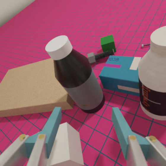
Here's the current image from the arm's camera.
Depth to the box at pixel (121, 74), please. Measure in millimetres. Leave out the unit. 208
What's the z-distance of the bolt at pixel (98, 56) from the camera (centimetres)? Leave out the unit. 29.7
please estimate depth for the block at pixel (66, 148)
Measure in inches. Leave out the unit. 6.3
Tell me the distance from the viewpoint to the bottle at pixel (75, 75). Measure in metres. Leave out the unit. 0.159
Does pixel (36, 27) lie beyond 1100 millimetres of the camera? No.
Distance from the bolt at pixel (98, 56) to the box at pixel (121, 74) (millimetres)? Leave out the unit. 105
